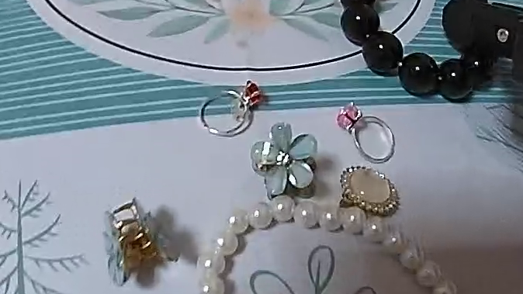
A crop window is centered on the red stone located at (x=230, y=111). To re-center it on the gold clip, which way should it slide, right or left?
left

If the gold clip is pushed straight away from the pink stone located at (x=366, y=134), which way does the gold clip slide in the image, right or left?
left

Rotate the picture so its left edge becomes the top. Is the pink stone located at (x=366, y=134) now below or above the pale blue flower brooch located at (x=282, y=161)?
below

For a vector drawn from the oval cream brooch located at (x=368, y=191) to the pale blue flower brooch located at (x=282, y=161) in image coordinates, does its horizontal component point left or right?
left

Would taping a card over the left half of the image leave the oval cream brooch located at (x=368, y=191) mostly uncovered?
yes

